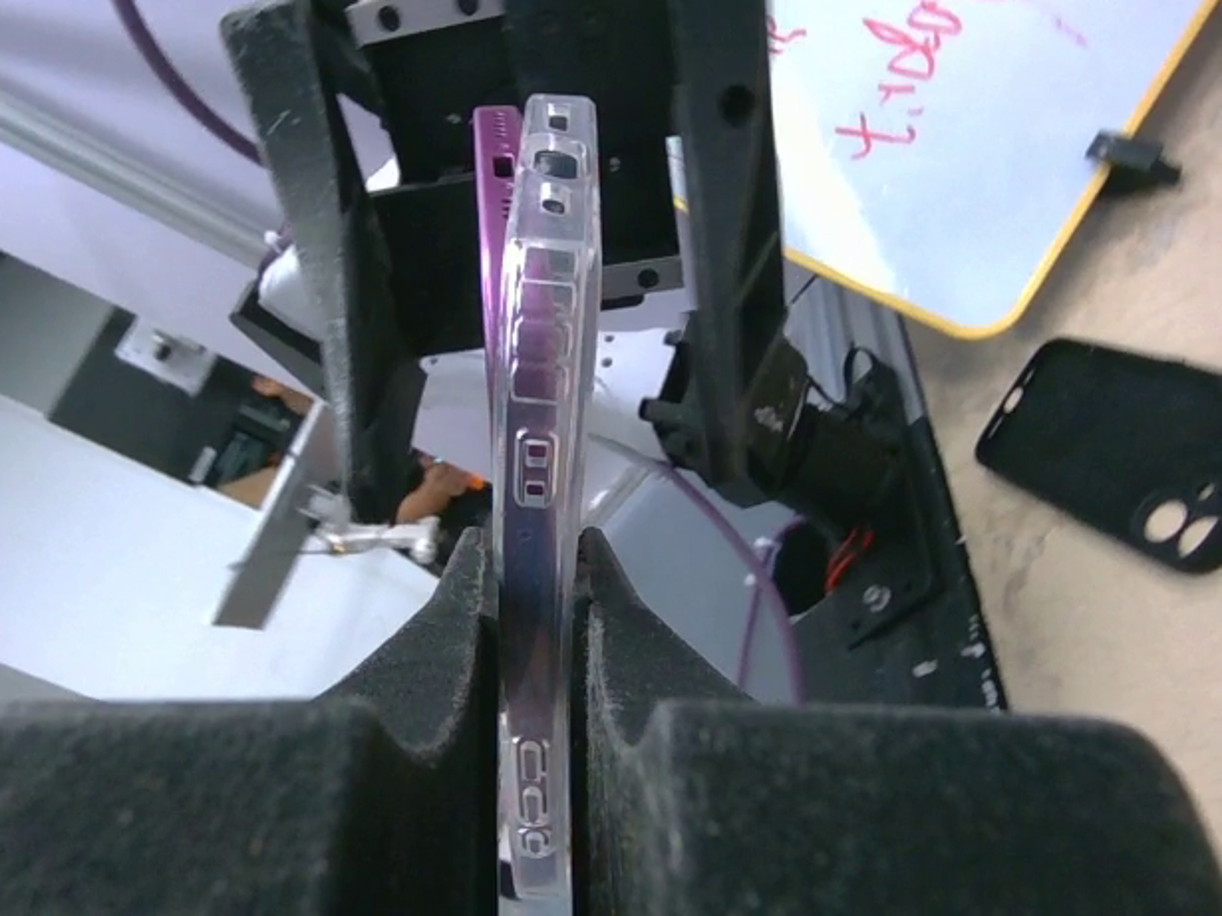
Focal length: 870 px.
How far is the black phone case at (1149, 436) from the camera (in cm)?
34.8
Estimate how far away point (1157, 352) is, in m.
0.376
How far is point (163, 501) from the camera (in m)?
3.059
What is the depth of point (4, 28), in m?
0.725
